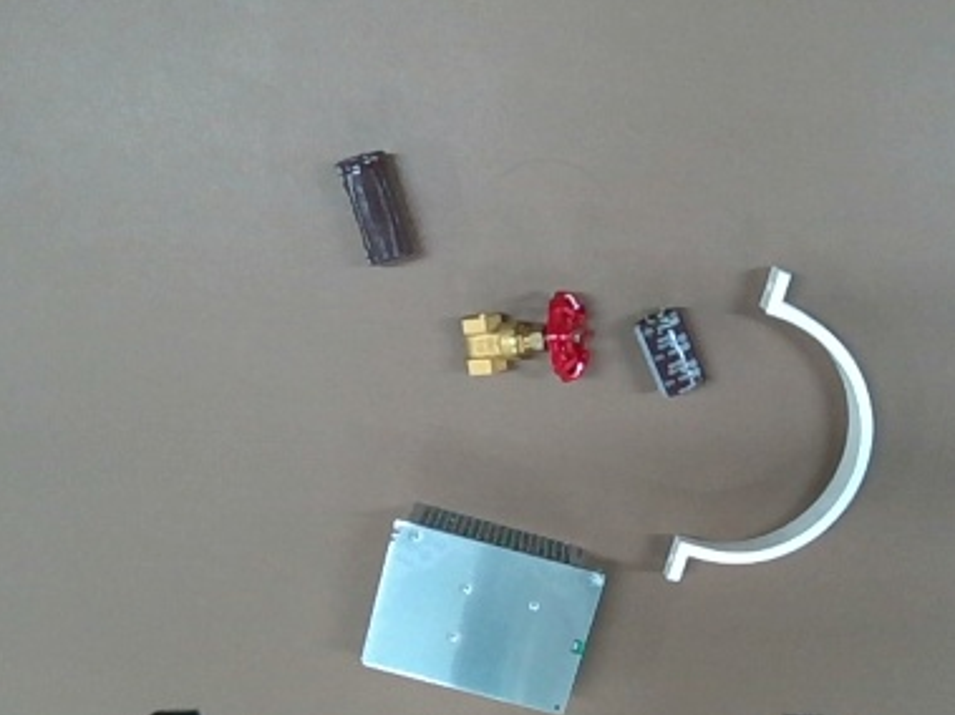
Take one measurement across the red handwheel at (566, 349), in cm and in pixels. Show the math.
Real size ≈ 5.0 cm
Opposite edges: (566, 293), (566, 381)
Size in pixels = 381 - 293 = 88 px
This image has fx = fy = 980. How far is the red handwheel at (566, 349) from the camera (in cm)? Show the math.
Distance from the camera = focal length · real size / size in pixels = 980 · 5.0 / 88 = 55.7 cm
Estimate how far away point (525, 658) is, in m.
0.59
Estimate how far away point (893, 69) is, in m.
0.56
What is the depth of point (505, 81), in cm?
56.4
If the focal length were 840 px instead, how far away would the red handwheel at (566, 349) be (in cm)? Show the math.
Distance from the camera = focal length · real size / size in pixels = 840 · 5.0 / 88 = 47.7 cm
